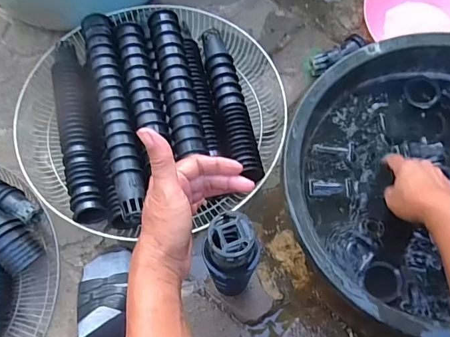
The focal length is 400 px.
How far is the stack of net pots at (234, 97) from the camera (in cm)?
66.8
